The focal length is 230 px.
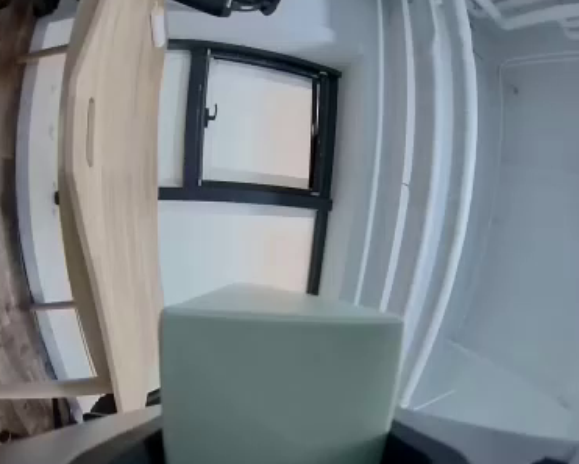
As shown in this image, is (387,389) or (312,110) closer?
(387,389)

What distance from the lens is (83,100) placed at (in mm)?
281

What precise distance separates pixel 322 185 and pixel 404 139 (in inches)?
22.78

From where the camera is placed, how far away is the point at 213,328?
6.2 cm

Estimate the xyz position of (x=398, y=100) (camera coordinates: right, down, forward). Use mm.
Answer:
(662, -815, 1363)

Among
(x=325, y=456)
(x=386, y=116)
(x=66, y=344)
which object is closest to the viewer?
(x=325, y=456)

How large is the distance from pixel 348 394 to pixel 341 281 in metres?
1.46

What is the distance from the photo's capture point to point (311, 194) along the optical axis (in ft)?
5.20

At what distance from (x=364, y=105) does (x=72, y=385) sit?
1806 mm

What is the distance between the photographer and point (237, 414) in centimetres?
5.7

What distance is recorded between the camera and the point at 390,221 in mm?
1418

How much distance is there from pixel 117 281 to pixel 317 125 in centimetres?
150.1

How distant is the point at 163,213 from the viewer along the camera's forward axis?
1311 mm

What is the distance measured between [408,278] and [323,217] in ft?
2.29

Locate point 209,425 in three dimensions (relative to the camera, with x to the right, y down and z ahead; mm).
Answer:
(-24, 60, 55)

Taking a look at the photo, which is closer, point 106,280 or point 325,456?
point 325,456

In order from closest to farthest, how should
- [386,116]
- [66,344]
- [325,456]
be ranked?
[325,456], [66,344], [386,116]

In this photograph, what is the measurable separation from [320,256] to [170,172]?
1123 millimetres

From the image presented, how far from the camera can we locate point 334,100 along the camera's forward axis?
1599 mm

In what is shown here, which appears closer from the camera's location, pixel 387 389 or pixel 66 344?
pixel 387 389

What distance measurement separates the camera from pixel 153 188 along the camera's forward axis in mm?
888

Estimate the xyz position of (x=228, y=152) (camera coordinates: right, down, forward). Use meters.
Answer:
(-0.358, -0.493, 1.416)

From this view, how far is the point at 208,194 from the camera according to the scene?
132.2cm
